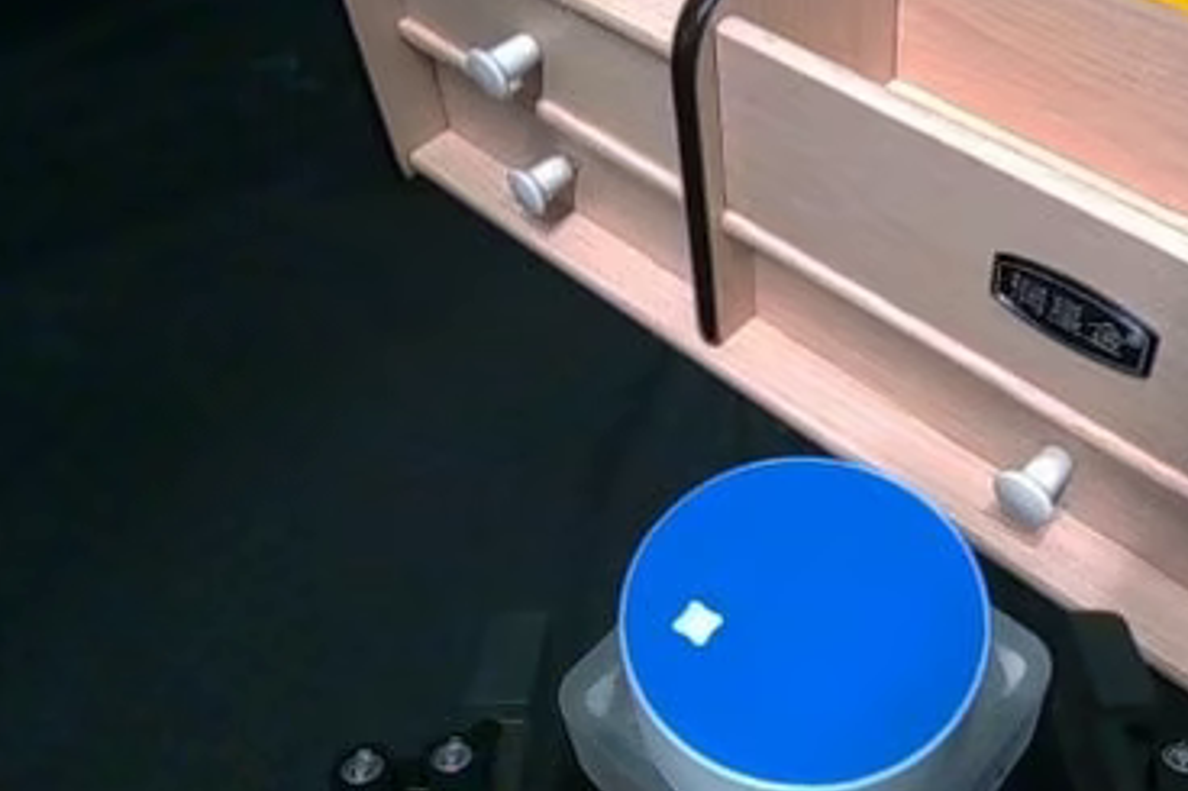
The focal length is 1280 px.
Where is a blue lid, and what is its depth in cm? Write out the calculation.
Pixel: (802, 605)
Edges: (621, 623), (989, 623)
Size in pixels = 989 − 621 = 368 px
Actual size ≈ 5.3 cm
Distance from the camera = focal length × actual size ÷ size in pixels = 1280 × 5.3 ÷ 368 = 18.4 cm
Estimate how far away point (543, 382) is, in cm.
28.6
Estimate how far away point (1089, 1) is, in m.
0.24
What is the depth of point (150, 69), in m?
0.38
